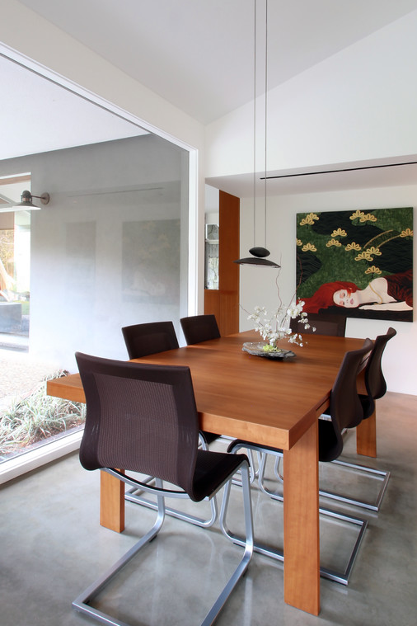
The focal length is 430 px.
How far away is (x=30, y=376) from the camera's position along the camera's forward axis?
2833mm

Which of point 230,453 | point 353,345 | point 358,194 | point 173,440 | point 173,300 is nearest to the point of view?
point 173,440

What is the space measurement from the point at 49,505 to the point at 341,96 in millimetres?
3723

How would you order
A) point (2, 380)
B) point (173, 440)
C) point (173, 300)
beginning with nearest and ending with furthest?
1. point (173, 440)
2. point (2, 380)
3. point (173, 300)

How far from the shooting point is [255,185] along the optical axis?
4.60m

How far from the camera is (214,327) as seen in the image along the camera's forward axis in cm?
346

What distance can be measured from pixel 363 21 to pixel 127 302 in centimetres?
297

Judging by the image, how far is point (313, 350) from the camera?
2.93 m

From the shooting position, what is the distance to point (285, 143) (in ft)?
12.6

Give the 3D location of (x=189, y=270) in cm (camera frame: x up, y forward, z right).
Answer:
(42, 406, -18)

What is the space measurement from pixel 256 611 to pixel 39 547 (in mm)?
1027

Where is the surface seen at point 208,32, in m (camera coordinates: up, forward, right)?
(2.05, 2.95, 0.00)

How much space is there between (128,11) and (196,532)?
9.91 ft

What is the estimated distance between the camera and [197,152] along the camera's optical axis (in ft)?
13.4

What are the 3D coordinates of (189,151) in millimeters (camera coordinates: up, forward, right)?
(1586, 4060, -180)

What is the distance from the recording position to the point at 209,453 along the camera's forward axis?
6.13 ft

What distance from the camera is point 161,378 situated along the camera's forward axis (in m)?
1.37

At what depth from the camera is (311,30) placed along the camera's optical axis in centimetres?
315

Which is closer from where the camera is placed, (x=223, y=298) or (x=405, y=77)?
(x=405, y=77)

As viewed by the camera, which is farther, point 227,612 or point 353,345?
point 353,345

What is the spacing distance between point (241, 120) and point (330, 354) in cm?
253

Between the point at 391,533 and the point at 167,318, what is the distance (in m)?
2.34
